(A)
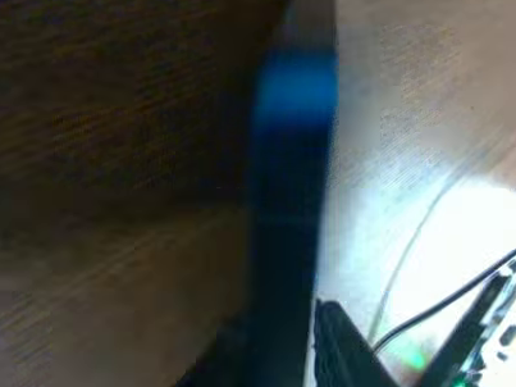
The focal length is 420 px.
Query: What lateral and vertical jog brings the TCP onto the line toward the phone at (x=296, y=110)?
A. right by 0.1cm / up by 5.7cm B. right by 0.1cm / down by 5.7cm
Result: A
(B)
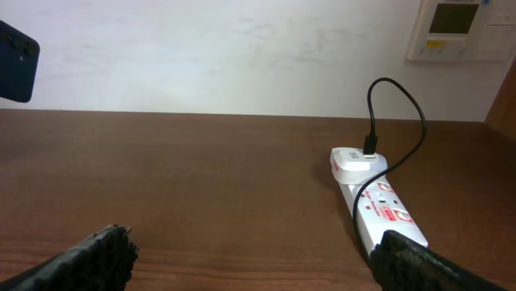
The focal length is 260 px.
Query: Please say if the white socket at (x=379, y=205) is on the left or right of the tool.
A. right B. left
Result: A
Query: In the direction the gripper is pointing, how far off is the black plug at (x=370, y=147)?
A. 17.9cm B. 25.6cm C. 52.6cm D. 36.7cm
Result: B
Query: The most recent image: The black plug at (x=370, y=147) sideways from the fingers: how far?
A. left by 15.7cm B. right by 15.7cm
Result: B
